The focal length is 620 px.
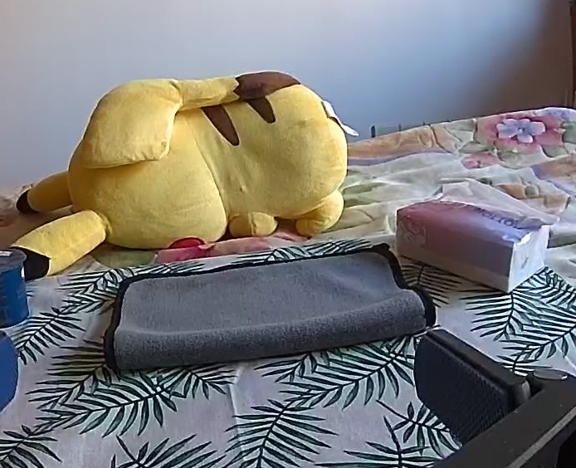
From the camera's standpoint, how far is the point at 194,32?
1.728 metres

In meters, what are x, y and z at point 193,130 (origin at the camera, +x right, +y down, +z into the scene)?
(-0.126, -0.139, 0.817)

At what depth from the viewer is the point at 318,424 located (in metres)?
0.445

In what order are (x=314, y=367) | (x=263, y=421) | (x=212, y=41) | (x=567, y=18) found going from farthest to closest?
(x=567, y=18) → (x=212, y=41) → (x=314, y=367) → (x=263, y=421)

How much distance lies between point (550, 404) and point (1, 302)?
601 mm

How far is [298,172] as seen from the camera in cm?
82.7

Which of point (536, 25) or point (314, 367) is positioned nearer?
point (314, 367)

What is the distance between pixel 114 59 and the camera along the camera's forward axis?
5.642 feet

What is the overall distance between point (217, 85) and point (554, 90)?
1565 millimetres

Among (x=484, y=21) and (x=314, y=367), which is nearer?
(x=314, y=367)

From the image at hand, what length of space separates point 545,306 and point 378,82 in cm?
140.0

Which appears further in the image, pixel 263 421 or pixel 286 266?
pixel 286 266

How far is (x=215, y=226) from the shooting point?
0.821 m

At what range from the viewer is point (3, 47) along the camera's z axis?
1.644m

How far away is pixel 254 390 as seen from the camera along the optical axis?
49.1 cm

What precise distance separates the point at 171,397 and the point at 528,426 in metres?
0.437

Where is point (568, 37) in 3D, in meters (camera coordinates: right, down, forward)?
(0.986, -0.653, 1.903)

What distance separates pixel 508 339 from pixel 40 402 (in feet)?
1.351

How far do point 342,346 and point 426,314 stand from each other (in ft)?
0.263

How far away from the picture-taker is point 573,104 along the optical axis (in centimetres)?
194.3

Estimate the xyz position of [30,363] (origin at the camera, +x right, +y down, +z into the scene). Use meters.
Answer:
(-0.236, 0.124, 0.530)

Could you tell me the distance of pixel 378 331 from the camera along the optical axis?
1.777 feet

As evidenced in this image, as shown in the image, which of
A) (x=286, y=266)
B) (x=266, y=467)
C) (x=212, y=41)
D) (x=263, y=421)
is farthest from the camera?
(x=212, y=41)
